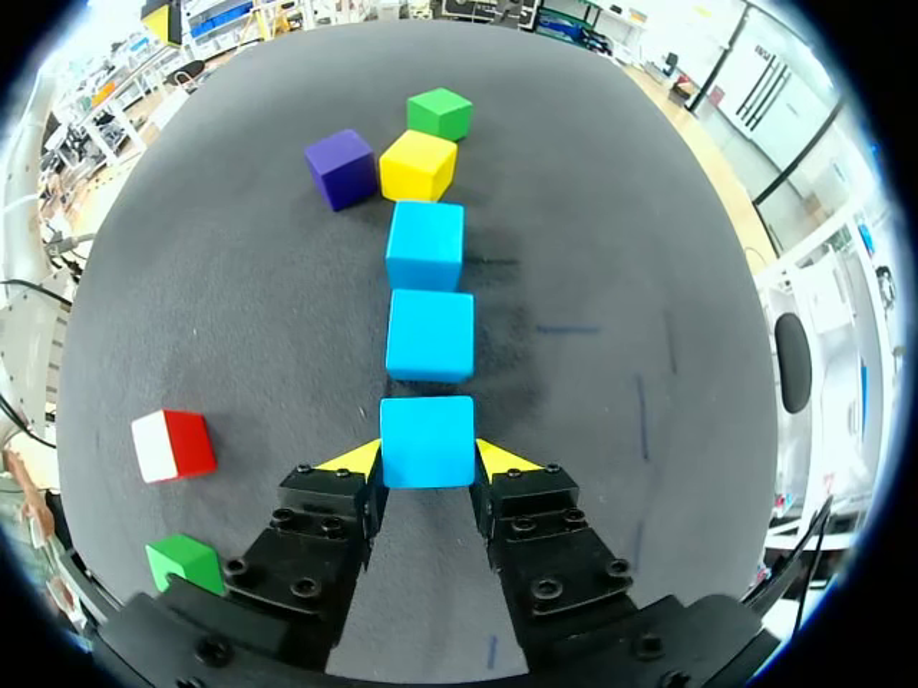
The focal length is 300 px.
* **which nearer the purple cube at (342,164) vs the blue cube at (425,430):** blue cube
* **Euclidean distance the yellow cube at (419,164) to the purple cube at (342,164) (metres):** 0.038
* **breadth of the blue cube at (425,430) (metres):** 0.029
